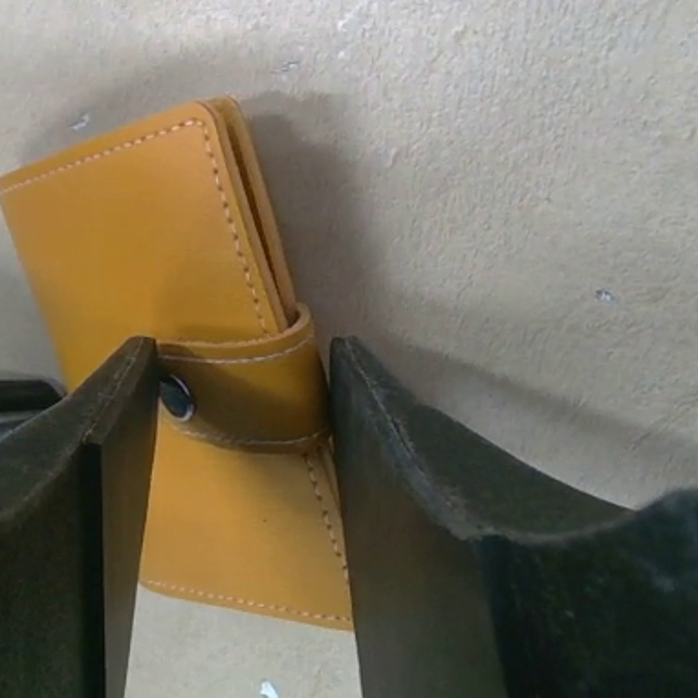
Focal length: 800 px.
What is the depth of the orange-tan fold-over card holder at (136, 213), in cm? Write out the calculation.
Physical span ~ 10.3 cm
Opposite edges: (113, 132), (273, 614)
Span in pixels = sqrt((273 - 113)**2 + (614 - 132)**2) = 508 px
Distance = focal length * physical span / span in pixels = 800 * 10.3 / 508 = 16.2 cm
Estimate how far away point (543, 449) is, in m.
0.151
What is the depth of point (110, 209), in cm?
15.6
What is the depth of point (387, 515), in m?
0.087
